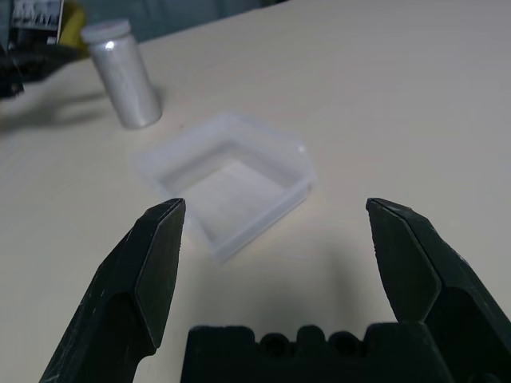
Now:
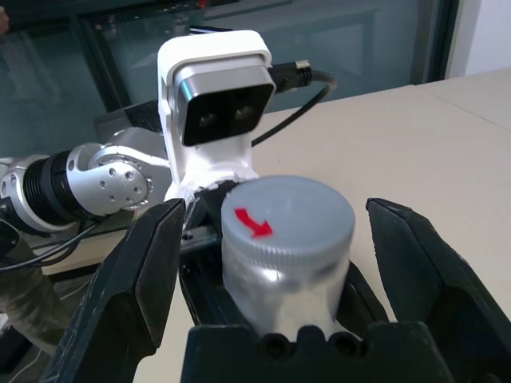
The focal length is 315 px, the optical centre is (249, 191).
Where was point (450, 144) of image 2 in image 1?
[290, 35]
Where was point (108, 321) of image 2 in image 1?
on the gripper
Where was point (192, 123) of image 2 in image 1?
out of view
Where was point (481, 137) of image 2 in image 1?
[311, 28]
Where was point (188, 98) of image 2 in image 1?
out of view
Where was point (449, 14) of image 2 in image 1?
out of view
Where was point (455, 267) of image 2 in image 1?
on the gripper
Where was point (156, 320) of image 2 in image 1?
on the gripper
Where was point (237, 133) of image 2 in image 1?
out of view
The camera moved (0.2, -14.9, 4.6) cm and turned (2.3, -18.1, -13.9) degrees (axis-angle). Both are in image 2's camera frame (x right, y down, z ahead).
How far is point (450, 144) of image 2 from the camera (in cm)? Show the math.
Match in image 1: (290, 35)
Lens distortion: small
Without the rotation = (290, 35) rotated by (-2.3, 18.1, 13.9) degrees = (437, 62)
Parallax in y = 62 - 144 = -82 px
Pixels from centre = 62 - 191 = -129 px
Depth = (focal length * move down - pixels from centre * move ahead) / parallax = (315 * (-14.9) - (-129) * 4.6) / (-82) = (-4693.5 - (-593.4)) / (-82) = -4100.1 / (-82) = 50.0 cm
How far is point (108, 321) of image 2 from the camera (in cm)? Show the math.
Match in image 1: it moves with the camera, so can't triangulate
Depth ≈ 7.1 cm
